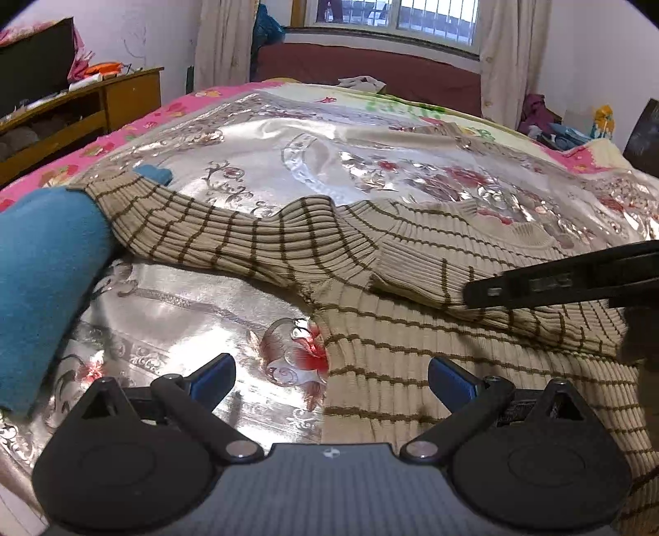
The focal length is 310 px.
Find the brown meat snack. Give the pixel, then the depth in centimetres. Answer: Not in the image
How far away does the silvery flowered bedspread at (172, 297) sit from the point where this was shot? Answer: Around 20.6 centimetres
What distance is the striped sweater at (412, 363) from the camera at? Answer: Around 19.1 centimetres
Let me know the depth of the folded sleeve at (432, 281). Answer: Around 24.1 centimetres
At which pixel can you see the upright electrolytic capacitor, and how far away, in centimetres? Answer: Not in view
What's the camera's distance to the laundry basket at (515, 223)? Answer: Not in frame
